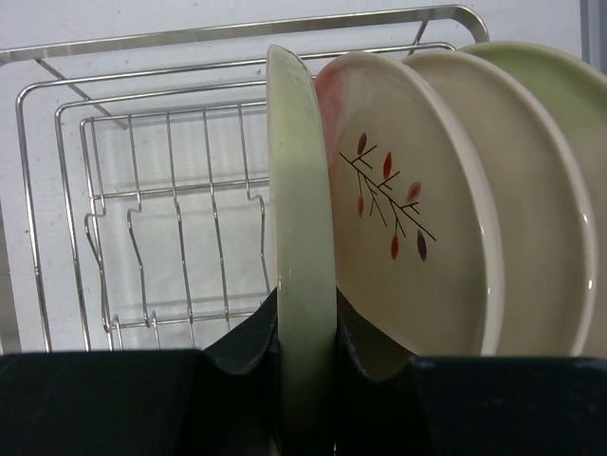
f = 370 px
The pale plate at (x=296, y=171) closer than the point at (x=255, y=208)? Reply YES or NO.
YES.
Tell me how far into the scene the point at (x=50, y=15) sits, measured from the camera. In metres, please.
About 0.314 m.
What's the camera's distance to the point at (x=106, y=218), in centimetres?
About 32.5 cm.
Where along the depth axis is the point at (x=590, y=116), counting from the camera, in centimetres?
About 15.0 cm.
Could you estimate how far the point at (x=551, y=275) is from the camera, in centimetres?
About 13.5 cm.
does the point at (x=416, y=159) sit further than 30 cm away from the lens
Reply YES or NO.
NO.
